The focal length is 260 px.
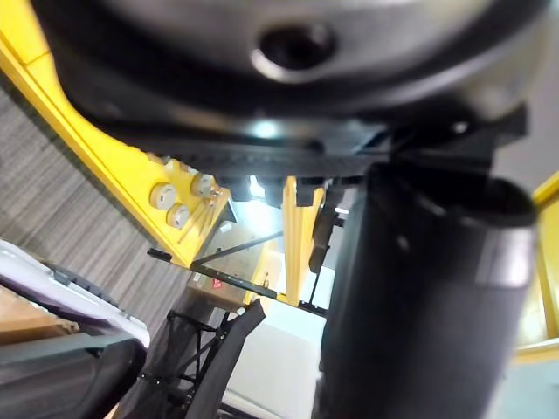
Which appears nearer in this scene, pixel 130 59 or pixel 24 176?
pixel 130 59

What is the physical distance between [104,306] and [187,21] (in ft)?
1.492

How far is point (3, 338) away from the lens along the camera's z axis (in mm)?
254

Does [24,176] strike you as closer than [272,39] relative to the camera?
No

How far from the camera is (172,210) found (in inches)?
39.11

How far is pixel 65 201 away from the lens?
882mm

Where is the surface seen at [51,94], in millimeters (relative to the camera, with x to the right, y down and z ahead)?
(-508, -275, 543)

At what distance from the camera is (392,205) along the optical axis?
48 millimetres

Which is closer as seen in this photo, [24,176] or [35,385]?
[35,385]

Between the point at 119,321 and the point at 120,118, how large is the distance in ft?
1.468

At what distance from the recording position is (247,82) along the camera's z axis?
0.145 feet

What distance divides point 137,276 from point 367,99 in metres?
1.584

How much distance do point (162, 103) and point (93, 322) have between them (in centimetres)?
43.0

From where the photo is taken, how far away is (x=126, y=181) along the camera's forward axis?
80.2 cm

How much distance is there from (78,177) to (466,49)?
3.798 feet

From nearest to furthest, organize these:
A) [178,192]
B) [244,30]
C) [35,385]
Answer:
[244,30]
[35,385]
[178,192]

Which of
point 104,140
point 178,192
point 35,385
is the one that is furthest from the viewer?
point 178,192

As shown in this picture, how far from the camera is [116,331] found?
38.6 cm

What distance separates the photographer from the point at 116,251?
1.180 meters

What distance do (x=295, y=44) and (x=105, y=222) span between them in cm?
127.9

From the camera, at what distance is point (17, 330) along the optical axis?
0.267m

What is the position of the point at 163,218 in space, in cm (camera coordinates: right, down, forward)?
(-48.0, -2.1, 98.2)

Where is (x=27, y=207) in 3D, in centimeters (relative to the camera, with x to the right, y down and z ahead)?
(-78.9, -5.2, 77.1)
